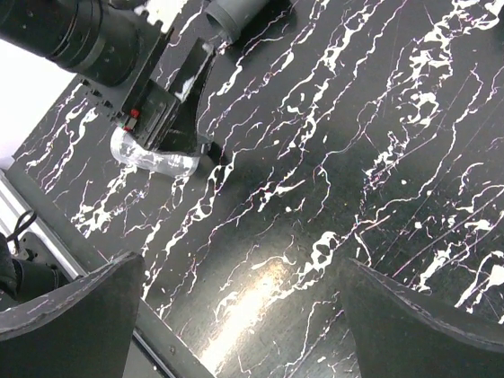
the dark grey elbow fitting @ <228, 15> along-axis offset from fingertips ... 0.43 meters
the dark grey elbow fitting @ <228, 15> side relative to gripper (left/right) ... Left
